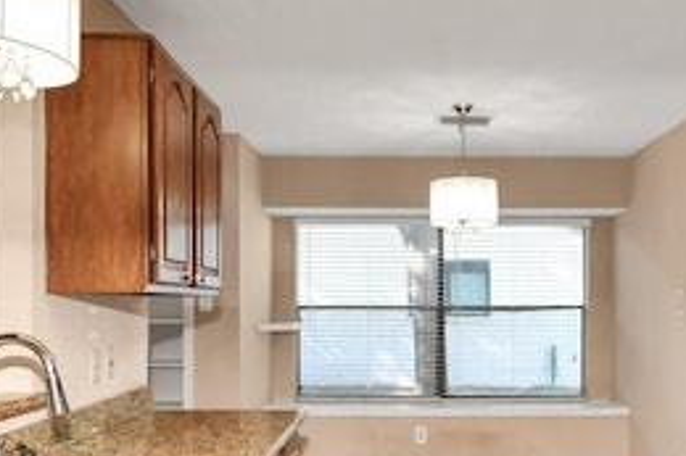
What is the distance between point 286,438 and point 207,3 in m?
1.68

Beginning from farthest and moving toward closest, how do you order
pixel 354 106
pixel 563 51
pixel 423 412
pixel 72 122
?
pixel 423 412, pixel 354 106, pixel 563 51, pixel 72 122

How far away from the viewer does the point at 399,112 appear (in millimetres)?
4436

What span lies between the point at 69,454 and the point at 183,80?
4.64 feet

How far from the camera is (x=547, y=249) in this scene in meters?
5.90

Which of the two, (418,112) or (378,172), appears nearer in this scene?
(418,112)

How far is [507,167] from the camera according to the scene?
563 centimetres

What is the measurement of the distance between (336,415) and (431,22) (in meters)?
3.39

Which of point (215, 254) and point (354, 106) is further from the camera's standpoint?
point (354, 106)

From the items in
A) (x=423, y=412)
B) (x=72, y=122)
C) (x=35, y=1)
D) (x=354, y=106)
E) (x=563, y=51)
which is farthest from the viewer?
(x=423, y=412)

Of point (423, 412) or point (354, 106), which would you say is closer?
point (354, 106)

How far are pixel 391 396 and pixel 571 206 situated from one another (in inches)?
82.4

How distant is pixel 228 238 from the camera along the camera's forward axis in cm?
505

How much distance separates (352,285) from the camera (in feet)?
19.6

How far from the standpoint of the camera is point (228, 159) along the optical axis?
4.98 metres

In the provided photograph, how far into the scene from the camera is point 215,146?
133 inches

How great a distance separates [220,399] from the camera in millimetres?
4941

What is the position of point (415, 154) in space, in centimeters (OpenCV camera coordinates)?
(58, -55, 560)

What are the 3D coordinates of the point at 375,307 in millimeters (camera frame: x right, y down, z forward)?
(297, 664, 5933)

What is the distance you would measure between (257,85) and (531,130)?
188 centimetres

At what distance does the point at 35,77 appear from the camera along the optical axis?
148 centimetres

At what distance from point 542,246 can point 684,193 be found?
1618mm

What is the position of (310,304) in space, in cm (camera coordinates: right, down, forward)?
(-24, 64, 598)
